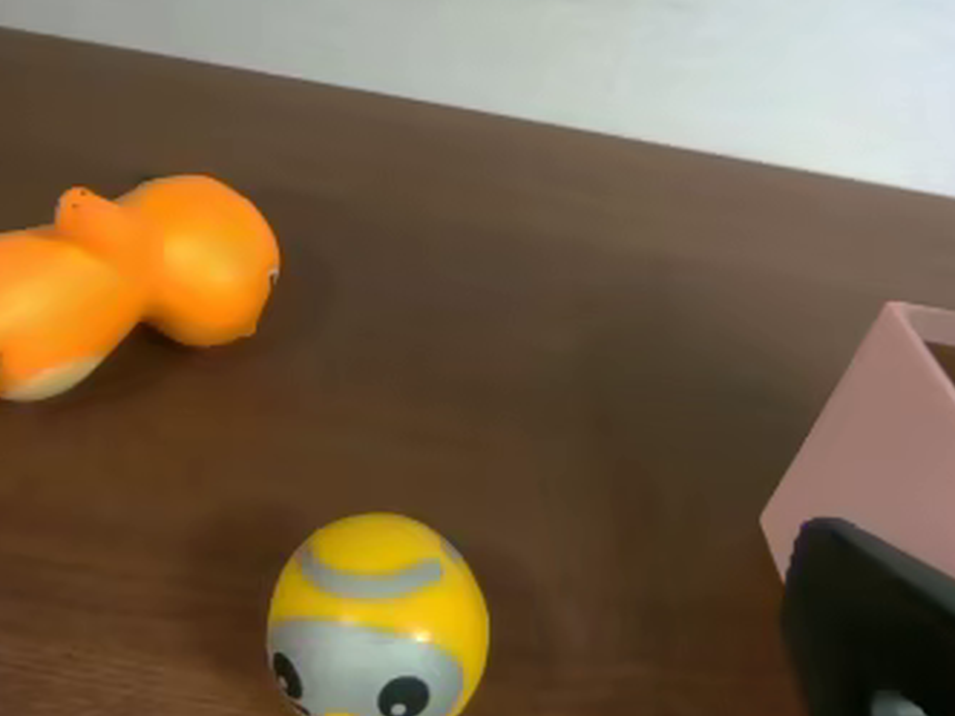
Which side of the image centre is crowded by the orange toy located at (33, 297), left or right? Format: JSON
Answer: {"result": "left"}
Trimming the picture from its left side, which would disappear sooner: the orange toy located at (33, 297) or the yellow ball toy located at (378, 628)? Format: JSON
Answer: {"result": "the orange toy"}
